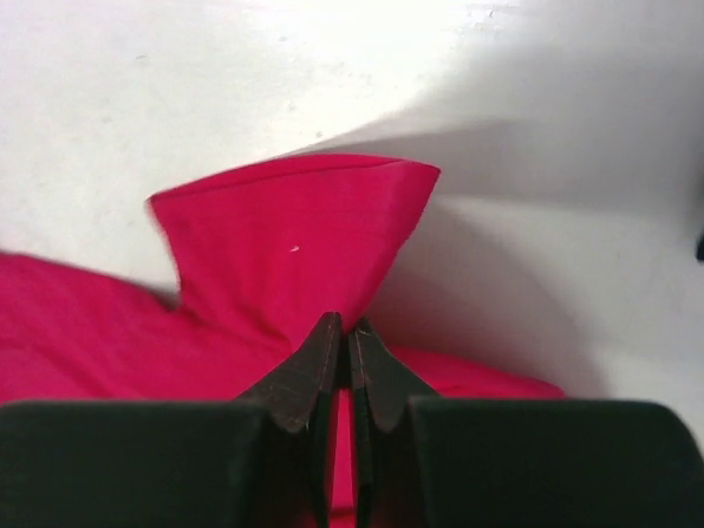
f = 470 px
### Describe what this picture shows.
A dark two-fingered gripper is at a piece of pinkish-red fabric, part of which is raised or folded up, above a white, slightly marked surface.

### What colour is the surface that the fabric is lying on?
The surface is white, looking greyish in the shadows.

### So how far away from us is pixel (x=690, y=181) in this picture? Tell me briefly.
The camera sees pixel (x=690, y=181) at a depth of 5.9 in.

### what is distance of pixel (x=184, y=248) to the camera
Tell me briefly.
The range from the camera to pixel (x=184, y=248) is 9.1 in.

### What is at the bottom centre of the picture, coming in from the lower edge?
A two-fingered gripper

